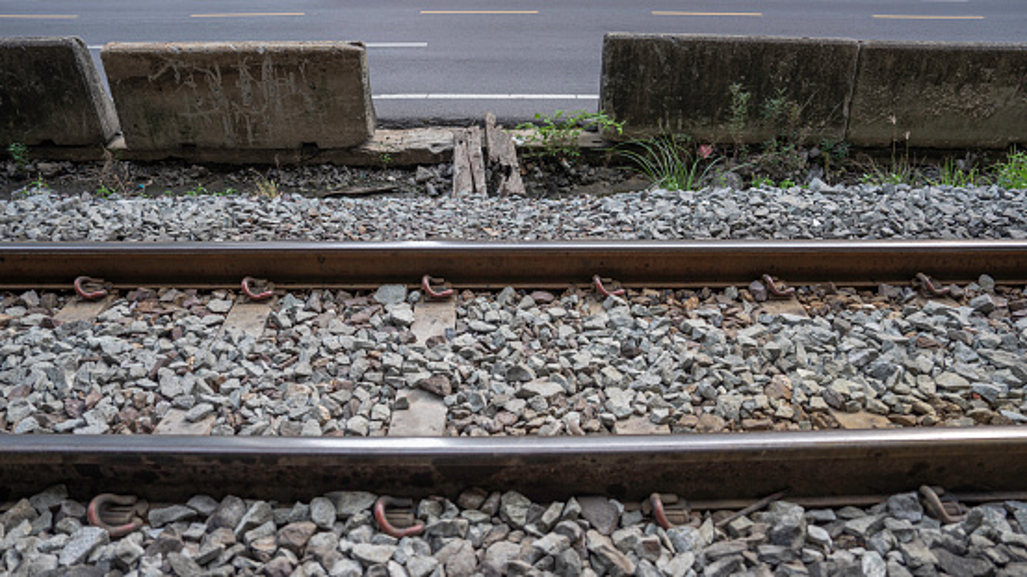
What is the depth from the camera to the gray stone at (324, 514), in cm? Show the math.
Opposite edges: (323, 497), (323, 528)
True size across the view ≈ 10.5 cm
Size in the image = 528 - 497 = 31 px
Focal length ≈ 710 px
Distance from the camera = focal length · true size / size in the image = 710 · 10.5 / 31 = 240.5 cm
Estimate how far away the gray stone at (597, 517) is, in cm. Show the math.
Opposite edges: (581, 514), (621, 514)
True size across the view ≈ 13.4 cm
Size in the image = 621 - 581 = 40 px
Distance from the camera = focal length · true size / size in the image = 710 · 13.4 / 40 = 237.8 cm
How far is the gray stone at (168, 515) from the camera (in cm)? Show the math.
Opposite edges: (147, 519), (195, 511)
True size across the view ≈ 16.5 cm
Size in the image = √((195 - 147)² + (519 - 511)²) = 49 px
Distance from the camera = focal length · true size / size in the image = 710 · 16.5 / 49 = 239.1 cm
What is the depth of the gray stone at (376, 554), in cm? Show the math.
Opposite edges: (350, 553), (392, 556)
True size across the view ≈ 13.3 cm
Size in the image = √((392 - 350)² + (556 - 553)²) = 42 px
Distance from the camera = focal length · true size / size in the image = 710 · 13.3 / 42 = 224.8 cm
